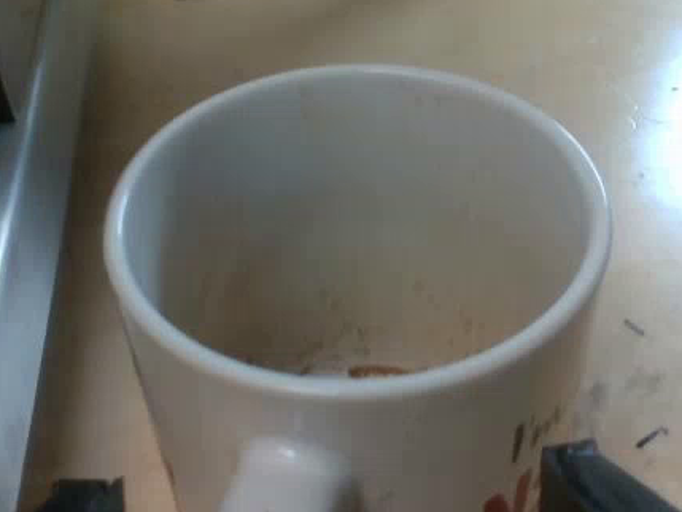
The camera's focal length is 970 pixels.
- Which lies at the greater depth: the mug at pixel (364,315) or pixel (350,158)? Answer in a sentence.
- That would be the mug at pixel (364,315).
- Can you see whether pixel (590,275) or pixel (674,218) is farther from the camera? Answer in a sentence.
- Pixel (674,218) is more distant.
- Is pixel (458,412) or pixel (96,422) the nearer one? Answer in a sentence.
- I'd say pixel (458,412).
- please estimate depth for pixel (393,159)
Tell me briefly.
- Approximately 200 mm.
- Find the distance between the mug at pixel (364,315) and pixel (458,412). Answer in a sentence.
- They're about 90 mm apart.
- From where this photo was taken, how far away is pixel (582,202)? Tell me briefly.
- 163 mm, roughly.
